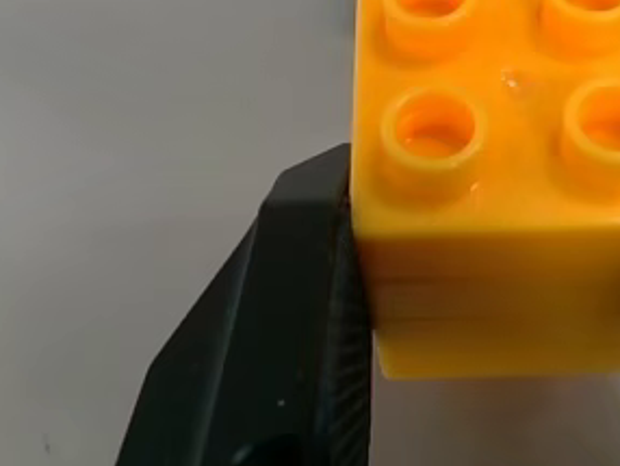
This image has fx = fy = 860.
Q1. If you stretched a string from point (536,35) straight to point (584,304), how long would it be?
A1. 1.1 in

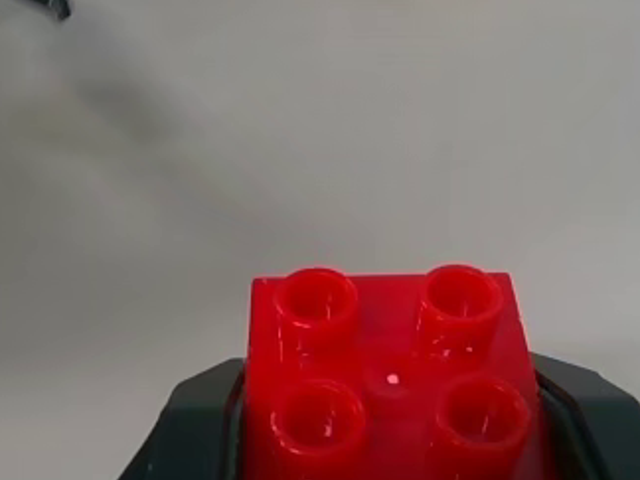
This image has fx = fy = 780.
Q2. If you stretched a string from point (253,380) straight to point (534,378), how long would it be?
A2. 1.1 in

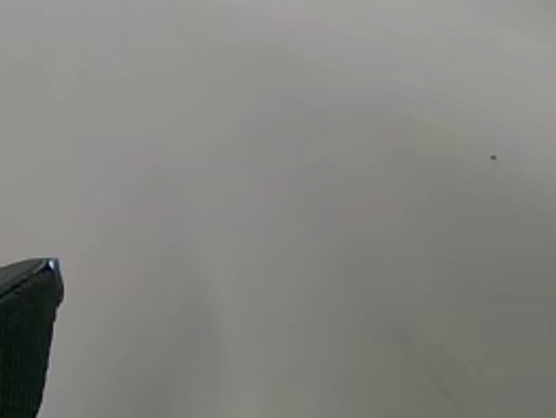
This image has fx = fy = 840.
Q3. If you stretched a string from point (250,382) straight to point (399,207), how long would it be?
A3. 2.0 in

